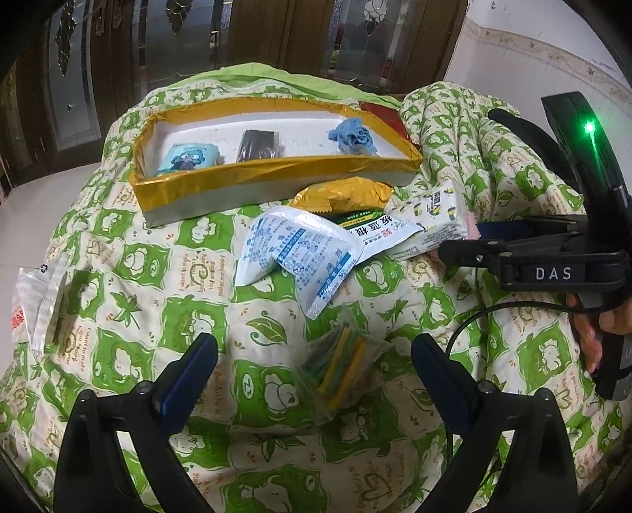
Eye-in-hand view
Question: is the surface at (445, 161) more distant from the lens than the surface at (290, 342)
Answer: Yes

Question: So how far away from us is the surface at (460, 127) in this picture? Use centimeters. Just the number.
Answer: 28.6

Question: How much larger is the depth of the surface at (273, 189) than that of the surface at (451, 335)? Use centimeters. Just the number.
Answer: 2.8

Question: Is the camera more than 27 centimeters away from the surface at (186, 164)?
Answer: No

